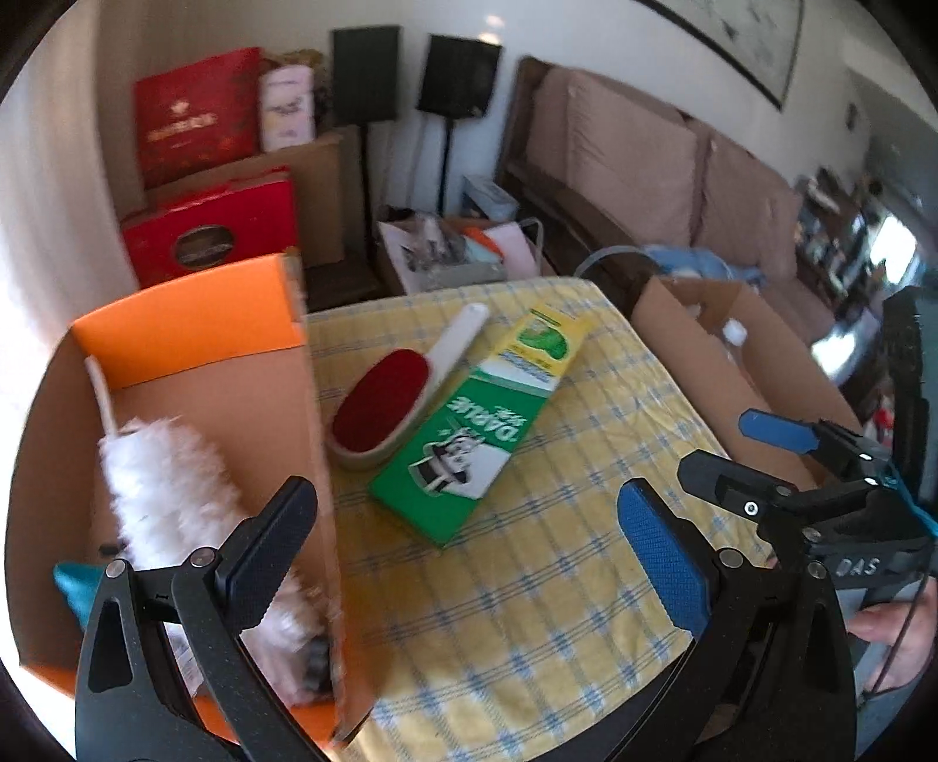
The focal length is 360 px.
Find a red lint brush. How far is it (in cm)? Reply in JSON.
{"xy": [393, 404], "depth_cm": 25.2}
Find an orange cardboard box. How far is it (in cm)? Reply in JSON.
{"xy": [193, 328], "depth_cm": 24.0}
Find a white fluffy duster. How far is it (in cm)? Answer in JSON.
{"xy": [164, 486], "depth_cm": 14.6}
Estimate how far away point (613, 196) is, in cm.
80.8
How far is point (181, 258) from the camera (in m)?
0.425
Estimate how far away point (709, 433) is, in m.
0.301
